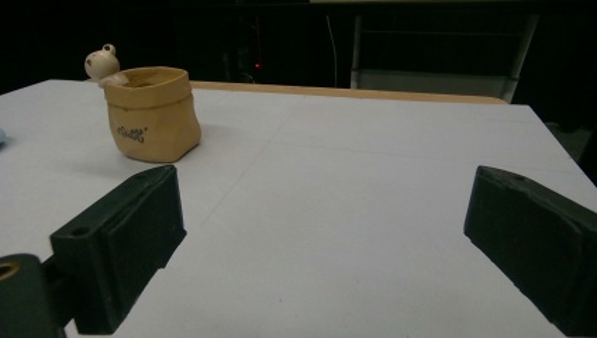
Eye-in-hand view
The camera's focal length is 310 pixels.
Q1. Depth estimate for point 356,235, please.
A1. Around 209 mm

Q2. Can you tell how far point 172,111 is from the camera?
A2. Around 281 mm

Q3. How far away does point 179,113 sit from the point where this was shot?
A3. Around 288 mm

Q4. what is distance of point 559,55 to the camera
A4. Around 1394 mm

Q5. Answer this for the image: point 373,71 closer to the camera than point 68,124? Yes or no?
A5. No

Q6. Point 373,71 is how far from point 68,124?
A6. Around 1530 mm

